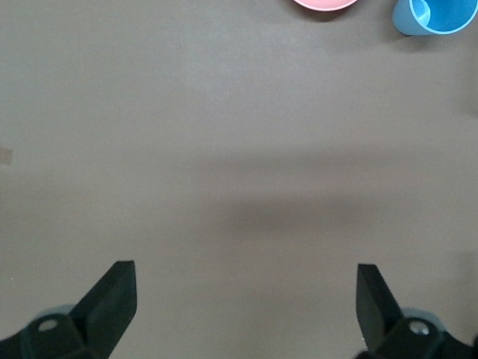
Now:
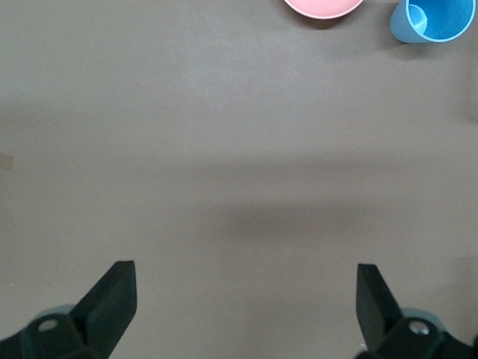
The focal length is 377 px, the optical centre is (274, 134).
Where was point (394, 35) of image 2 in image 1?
[397, 27]
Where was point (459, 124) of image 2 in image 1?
[462, 117]
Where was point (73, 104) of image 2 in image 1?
[72, 98]
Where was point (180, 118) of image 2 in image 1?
[180, 111]
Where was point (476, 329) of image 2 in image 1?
[476, 327]
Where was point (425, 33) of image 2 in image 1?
[428, 25]
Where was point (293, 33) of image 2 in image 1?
[295, 25]
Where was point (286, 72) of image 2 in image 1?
[287, 65]
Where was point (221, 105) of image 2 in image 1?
[221, 99]
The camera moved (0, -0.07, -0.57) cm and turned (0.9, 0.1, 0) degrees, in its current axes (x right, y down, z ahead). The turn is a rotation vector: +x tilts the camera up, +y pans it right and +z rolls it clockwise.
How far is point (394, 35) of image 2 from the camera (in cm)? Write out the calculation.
In image 1: (397, 27)
Lens distortion: small
Corrected for the turn = (397, 27) rotated by (-0.9, -0.1, 0) degrees = (396, 33)
Shift in x = 396 - 394 = 2 px, too small to triangulate
Depth ≈ 53.7 cm
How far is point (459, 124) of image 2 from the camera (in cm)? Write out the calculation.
In image 1: (462, 117)
Lens distortion: small
Corrected for the turn = (462, 117) rotated by (-0.9, -0.1, 0) degrees = (461, 123)
Shift in x = 461 - 459 = 2 px, too small to triangulate
Depth ≈ 55.7 cm
